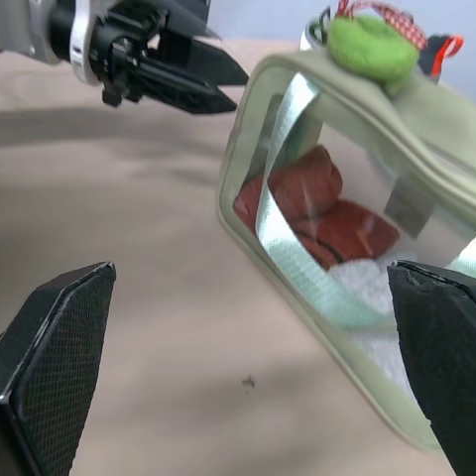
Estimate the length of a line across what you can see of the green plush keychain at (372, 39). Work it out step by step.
Physical size ≈ 5.5 cm
Edge pixels: (333, 21), (417, 60)
Size in pixels = sqrt((417 - 333)^2 + (60 - 21)^2) = 93 px
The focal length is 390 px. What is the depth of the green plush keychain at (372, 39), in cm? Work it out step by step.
Depth = focal length * physical size / size in pixels = 390 * 5.5 / 93 = 23.1 cm
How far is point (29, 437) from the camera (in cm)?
5.8
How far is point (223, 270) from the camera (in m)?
0.288
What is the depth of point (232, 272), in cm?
28.7
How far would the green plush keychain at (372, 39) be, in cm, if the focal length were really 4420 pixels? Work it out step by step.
Depth = focal length * physical size / size in pixels = 4420 * 5.5 / 93 = 261.4 cm
